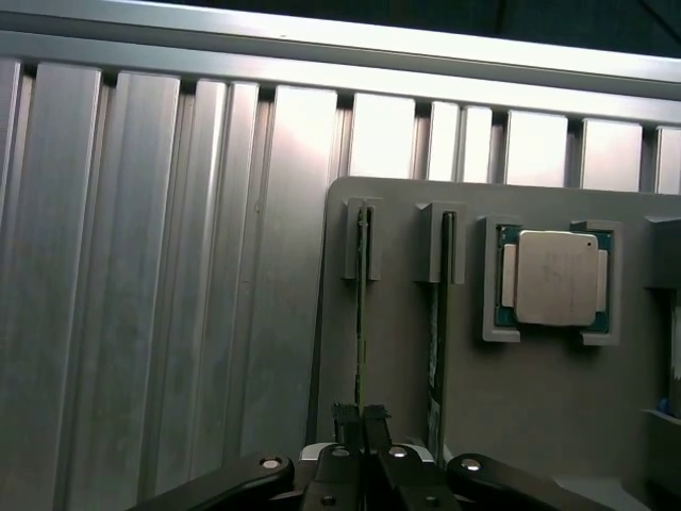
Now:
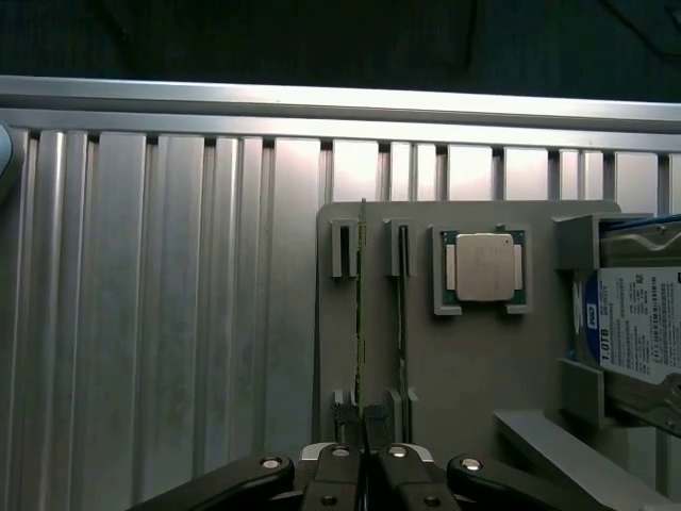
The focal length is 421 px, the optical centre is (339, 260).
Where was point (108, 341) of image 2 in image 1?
[30, 347]
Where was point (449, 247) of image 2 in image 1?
[508, 247]
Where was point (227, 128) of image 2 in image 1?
[212, 68]
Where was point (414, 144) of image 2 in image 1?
[463, 106]
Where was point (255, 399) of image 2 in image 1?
[227, 440]
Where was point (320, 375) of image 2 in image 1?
[318, 412]
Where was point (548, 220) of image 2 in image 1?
[641, 221]
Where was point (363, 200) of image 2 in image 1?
[391, 177]
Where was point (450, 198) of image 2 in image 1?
[508, 182]
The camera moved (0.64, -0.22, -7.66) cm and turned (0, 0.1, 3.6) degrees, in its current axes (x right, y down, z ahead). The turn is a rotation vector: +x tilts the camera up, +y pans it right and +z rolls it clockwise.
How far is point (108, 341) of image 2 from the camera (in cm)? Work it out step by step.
In image 1: (30, 347)
Lens distortion: small
With the camera's turn undone = (30, 347) rotated by (0, -0.1, -3.6) degrees = (35, 366)
Parallax in x = 35 - 108 = -73 px
Pixels from centre = 35 - 339 = -304 px
Depth = (focal length × move right - pixels from centre × move ahead) / parallax = (421 × 0.64 - (-304) × (-7.66)) / (-73) = (269.44 - 2328.64) / (-73) = -2059.2 / (-73) = 28.2 cm
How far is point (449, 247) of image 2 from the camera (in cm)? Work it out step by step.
In image 1: (508, 247)
Lens distortion: small
With the camera's turn undone = (508, 247) rotated by (0, -0.1, -3.6) degrees = (506, 236)
Parallax in x = 506 - 449 = 57 px
Pixels from centre = 506 - 339 = 167 px
Depth = (focal length × move right - pixels from centre × move ahead) / parallax = (421 × 0.64 - 167 × (-7.66)) / 57 = (269.44 - (-1279.22)) / 57 = 1548.66 / 57 = 27.2 cm
